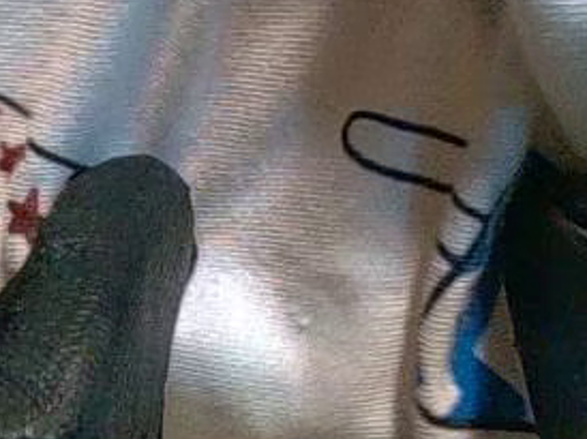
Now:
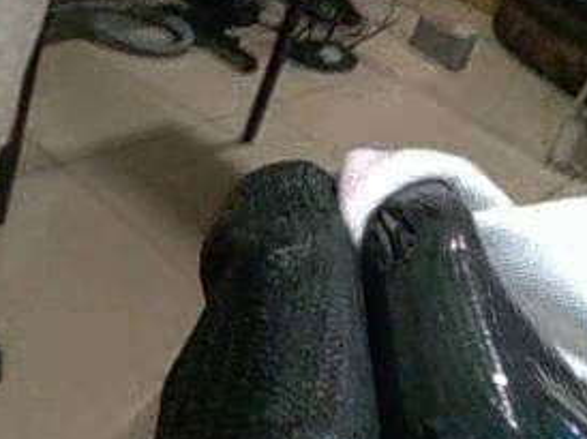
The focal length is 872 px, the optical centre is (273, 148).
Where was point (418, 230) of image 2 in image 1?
on the gripper
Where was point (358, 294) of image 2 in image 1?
on the gripper
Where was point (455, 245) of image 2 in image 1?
on the gripper
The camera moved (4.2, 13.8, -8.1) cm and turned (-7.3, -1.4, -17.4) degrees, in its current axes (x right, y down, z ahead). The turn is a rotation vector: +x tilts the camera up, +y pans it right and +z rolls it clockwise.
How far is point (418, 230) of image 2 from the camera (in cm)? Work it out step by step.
Match in image 1: it moves with the camera, so can't triangulate
Estimated depth ≈ 7.9 cm
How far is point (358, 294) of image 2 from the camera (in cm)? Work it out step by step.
Match in image 1: it moves with the camera, so can't triangulate
Estimated depth ≈ 7.4 cm
